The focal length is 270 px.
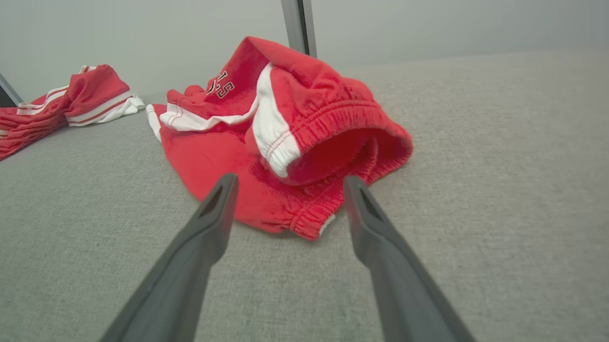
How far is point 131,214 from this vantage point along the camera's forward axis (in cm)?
21.3

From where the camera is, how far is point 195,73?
2.392ft

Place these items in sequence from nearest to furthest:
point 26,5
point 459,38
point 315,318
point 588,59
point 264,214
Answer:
point 315,318
point 264,214
point 588,59
point 459,38
point 26,5

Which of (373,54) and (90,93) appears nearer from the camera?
(90,93)

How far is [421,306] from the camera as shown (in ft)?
0.208

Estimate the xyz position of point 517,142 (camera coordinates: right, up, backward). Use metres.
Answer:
(0.163, 0.022, -0.207)

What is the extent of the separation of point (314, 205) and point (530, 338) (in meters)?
0.119

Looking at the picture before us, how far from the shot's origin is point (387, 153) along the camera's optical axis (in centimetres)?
19.3

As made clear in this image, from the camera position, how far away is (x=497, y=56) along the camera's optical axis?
346 millimetres

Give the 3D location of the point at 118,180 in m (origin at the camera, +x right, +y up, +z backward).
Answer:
(-0.179, -0.009, -0.249)

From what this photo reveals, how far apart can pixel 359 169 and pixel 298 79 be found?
7.0cm

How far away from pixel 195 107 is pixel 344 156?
177mm

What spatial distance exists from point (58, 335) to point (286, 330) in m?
0.147

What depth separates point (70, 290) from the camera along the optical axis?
0.174 metres

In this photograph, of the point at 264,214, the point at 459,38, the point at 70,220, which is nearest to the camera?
the point at 264,214

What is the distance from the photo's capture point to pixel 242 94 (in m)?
0.278

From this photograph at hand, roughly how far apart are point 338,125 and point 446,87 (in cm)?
20.6

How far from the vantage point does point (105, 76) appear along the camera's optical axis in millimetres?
366

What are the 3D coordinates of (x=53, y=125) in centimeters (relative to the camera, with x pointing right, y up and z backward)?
(-37.4, 6.8, -37.4)

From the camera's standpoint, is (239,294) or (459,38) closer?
(239,294)

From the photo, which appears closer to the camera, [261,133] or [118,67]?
[261,133]

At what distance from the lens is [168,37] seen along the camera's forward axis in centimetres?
66.9

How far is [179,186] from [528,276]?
243mm
